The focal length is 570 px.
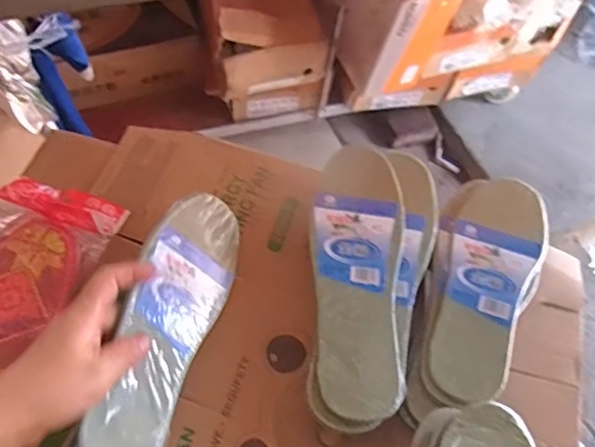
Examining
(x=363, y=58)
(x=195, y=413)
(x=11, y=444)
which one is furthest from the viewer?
(x=363, y=58)

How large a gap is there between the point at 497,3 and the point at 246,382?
764 mm

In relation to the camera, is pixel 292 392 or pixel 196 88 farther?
pixel 196 88

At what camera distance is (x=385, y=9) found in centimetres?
90.6

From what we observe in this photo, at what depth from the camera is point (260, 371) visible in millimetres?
460

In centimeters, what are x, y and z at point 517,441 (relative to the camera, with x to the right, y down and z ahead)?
(14.6, 14.5, 38.9)

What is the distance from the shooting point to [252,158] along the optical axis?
583 millimetres

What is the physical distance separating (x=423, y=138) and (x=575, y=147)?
0.330 m

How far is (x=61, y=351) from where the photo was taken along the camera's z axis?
33.6 centimetres

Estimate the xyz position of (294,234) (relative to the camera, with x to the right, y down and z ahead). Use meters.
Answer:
(-0.003, 0.011, 0.533)

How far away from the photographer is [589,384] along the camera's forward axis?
1.090m

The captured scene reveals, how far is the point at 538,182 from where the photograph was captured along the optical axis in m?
1.267

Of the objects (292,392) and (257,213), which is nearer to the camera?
(292,392)

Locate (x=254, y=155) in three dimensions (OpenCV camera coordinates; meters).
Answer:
(-0.045, -0.067, 0.584)

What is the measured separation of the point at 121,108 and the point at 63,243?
651 millimetres

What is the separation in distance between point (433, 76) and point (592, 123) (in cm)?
51.1

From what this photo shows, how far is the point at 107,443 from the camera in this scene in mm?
352

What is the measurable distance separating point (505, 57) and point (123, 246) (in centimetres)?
89.9

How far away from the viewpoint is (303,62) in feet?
3.247

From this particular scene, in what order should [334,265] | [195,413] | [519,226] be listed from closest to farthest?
1. [195,413]
2. [334,265]
3. [519,226]

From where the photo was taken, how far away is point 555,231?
4.043ft

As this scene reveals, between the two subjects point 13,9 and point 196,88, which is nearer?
point 13,9

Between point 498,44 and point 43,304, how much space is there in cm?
91.2
